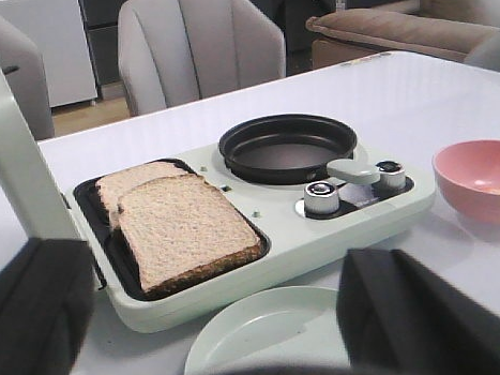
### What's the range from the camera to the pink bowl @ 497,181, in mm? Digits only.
611

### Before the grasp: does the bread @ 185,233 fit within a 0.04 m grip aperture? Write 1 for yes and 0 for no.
0

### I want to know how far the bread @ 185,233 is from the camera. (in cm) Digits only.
47.0

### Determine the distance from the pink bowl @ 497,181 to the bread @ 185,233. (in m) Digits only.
0.380

